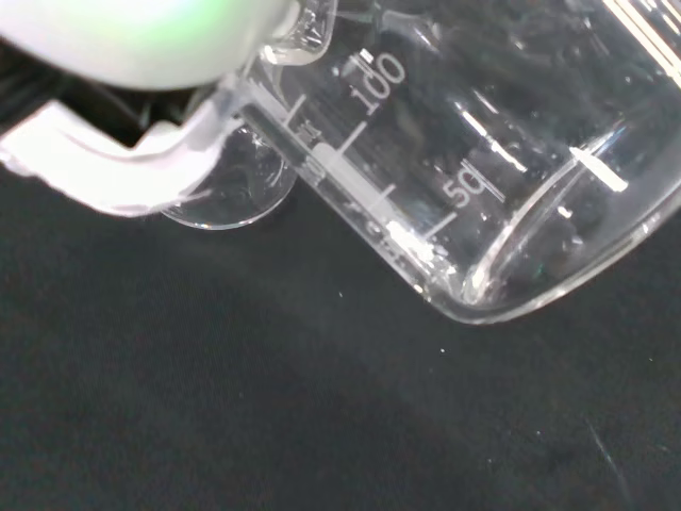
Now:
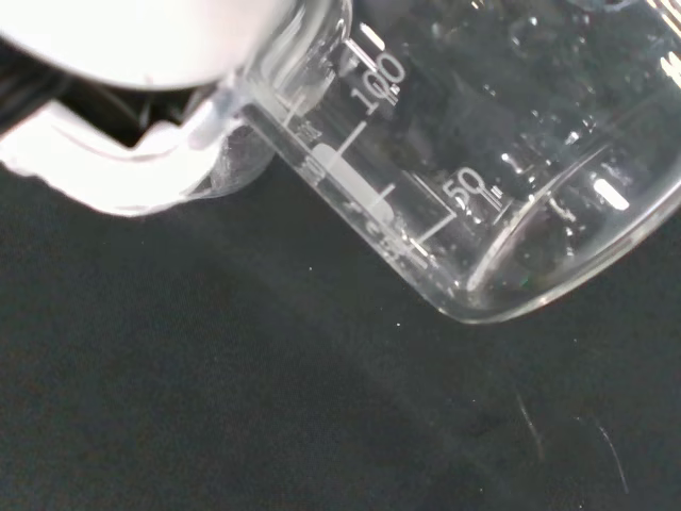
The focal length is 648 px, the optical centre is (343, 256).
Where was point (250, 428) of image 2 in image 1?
[281, 472]
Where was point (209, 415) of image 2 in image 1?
[234, 458]
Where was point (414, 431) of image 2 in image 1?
[470, 470]
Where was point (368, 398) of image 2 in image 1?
[414, 434]
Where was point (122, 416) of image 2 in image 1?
[140, 462]
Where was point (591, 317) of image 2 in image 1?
[665, 332]
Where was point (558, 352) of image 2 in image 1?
[631, 374]
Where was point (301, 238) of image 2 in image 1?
[328, 263]
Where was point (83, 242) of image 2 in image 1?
[100, 279]
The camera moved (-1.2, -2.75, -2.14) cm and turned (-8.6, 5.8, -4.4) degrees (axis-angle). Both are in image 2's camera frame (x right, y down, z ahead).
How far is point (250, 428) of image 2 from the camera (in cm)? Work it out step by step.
Same point in image 1: (281, 472)
Lens distortion: small
Corrected for the turn = (281, 472) rotated by (8.6, -5.8, 4.4) degrees = (205, 363)
Disparity in y = 363 - 428 = -65 px
Pixels from centre = 363 - 256 = 107 px
Depth = (focal length * move down - pixels from centre * move ahead) / disparity = (648 * (-2.75) - 107 * (-2.14)) / (-65) = (-1782 - (-228.98)) / (-65) = -1553.02 / (-65) = 23.9 cm
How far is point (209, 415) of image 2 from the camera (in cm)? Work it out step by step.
Same point in image 1: (234, 458)
Lens distortion: small
Corrected for the turn = (234, 458) rotated by (8.6, -5.8, 4.4) degrees = (159, 347)
Disparity in y = 347 - 415 = -68 px
Pixels from centre = 347 - 256 = 91 px
Depth = (focal length * move down - pixels from centre * move ahead) / disparity = (648 * (-2.75) - 91 * (-2.14)) / (-68) = (-1782 - (-194.74)) / (-68) = -1587.26 / (-68) = 23.3 cm
